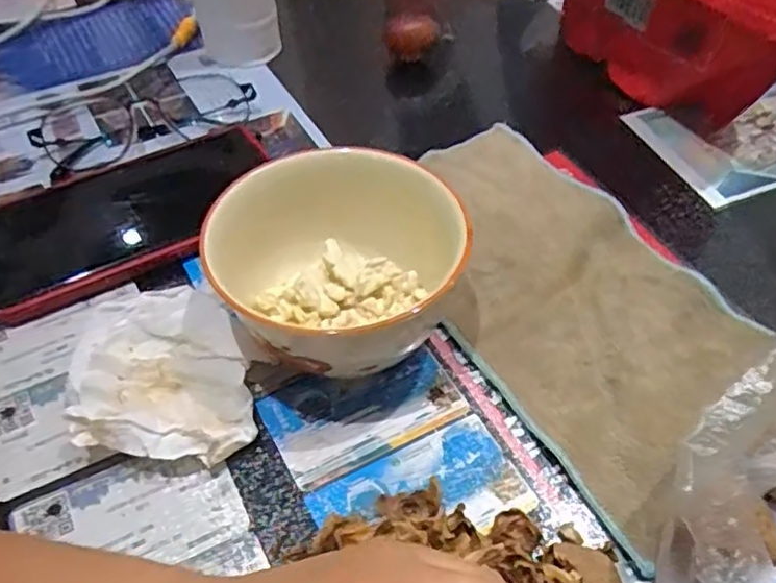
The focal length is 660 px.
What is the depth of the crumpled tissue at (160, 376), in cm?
30.8
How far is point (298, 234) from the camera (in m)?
0.291
